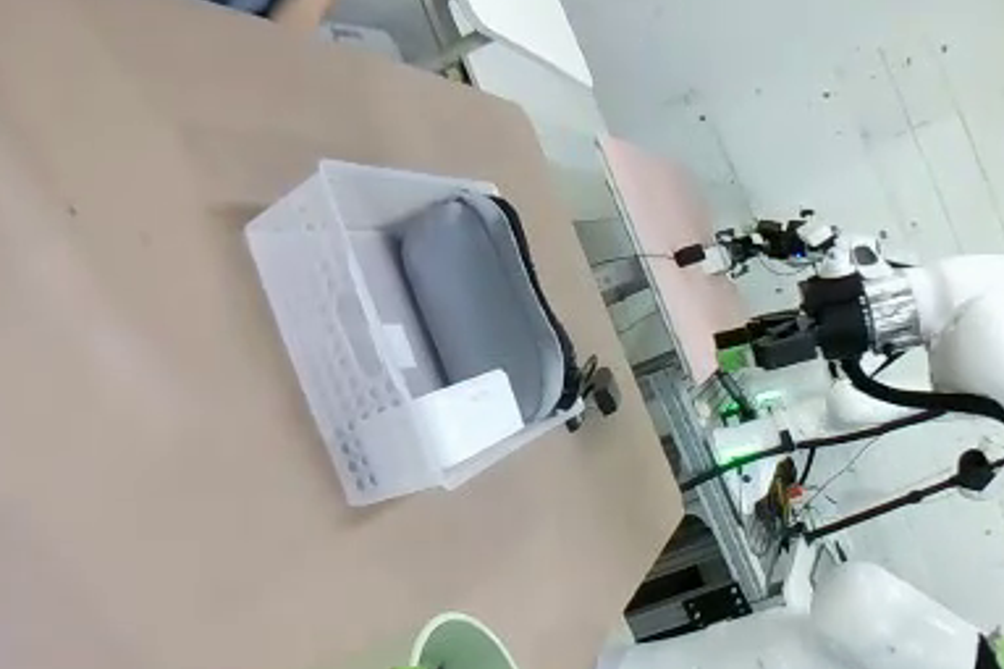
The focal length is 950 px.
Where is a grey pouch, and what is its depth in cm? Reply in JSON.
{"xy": [467, 268], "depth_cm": 73.1}
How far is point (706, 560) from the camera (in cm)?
237.8
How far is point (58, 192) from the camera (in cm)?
41.5
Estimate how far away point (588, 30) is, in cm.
335.1
